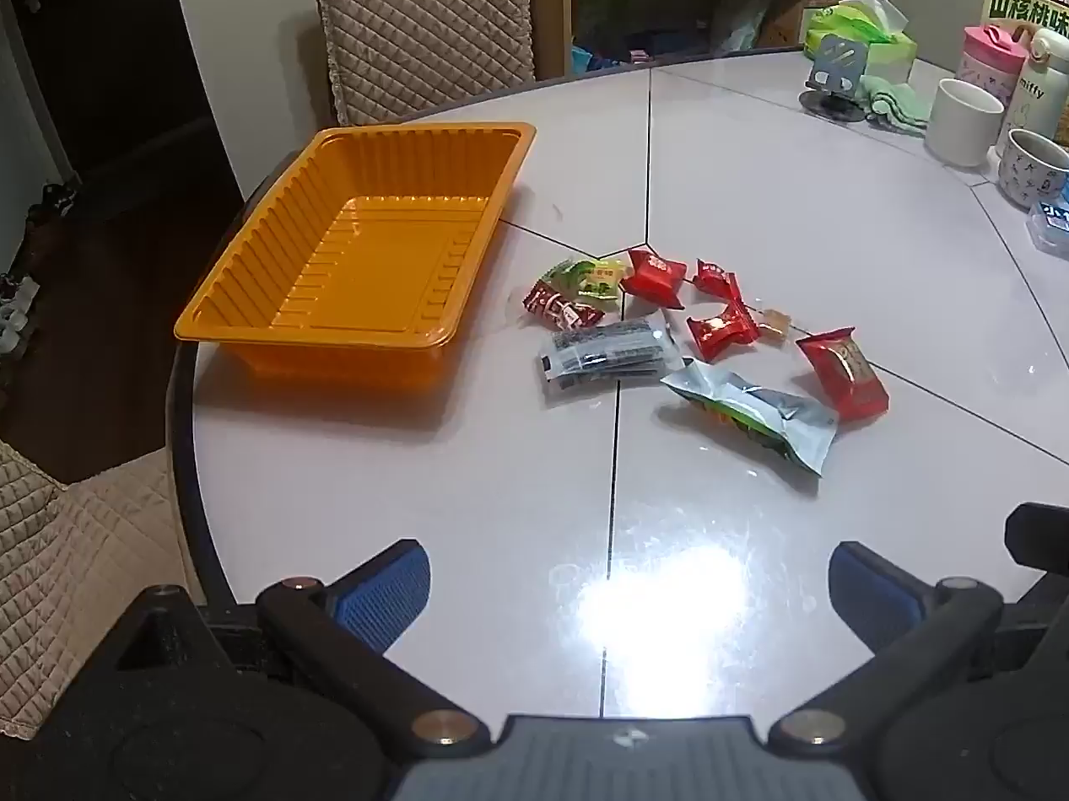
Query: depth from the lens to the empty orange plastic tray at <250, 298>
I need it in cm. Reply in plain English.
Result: The empty orange plastic tray at <250, 298> sits 41.7 centimeters from the camera.
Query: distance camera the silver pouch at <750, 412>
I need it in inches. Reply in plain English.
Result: In camera coordinates, the silver pouch at <750, 412> has a depth of 14.8 inches.
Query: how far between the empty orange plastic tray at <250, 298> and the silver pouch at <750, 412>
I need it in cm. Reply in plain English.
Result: Going straight from the empty orange plastic tray at <250, 298> to the silver pouch at <750, 412> covers 37.6 centimeters.
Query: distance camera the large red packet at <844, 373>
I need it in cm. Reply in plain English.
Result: The large red packet at <844, 373> has a depth from the camera of 38.8 centimeters.
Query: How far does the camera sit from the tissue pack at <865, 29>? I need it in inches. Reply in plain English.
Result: Measured from the camera, the tissue pack at <865, 29> is 28.1 inches away.
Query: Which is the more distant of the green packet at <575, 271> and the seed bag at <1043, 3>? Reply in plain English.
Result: Comparing how far the green packet at <575, 271> and the seed bag at <1043, 3> are from the camera, the farther is the seed bag.
